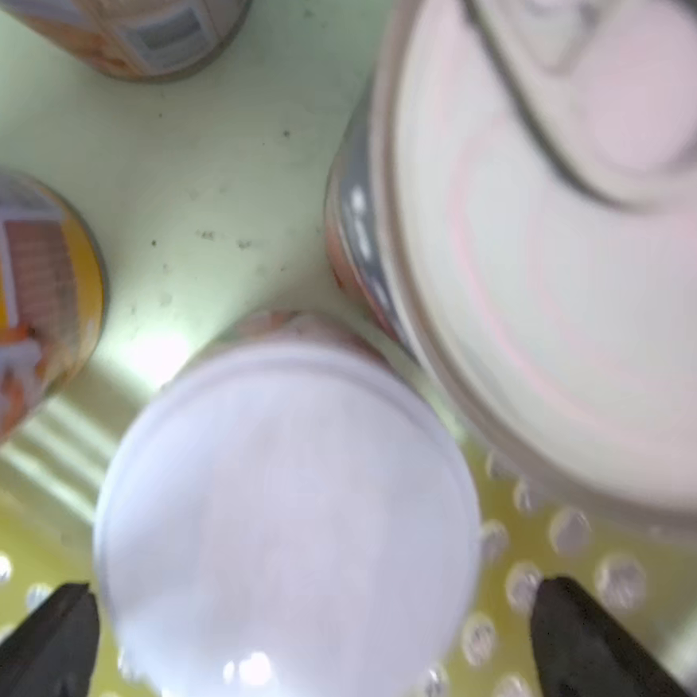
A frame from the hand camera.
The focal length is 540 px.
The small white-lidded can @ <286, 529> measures 6.4 centimetres across.
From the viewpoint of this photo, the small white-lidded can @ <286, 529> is 8.9 centimetres away.
